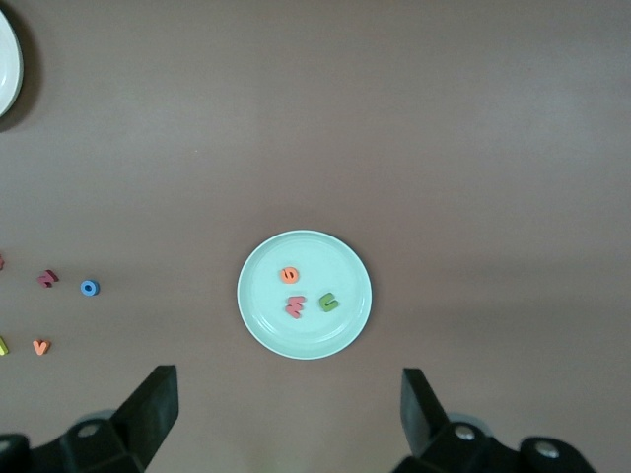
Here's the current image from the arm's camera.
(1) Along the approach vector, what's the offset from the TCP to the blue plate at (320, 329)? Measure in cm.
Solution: 41.3 centimeters or so.
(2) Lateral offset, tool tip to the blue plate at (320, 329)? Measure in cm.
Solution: About 1.9 centimeters right.
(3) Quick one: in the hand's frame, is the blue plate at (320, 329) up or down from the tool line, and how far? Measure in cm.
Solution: It's 13.0 centimeters down.
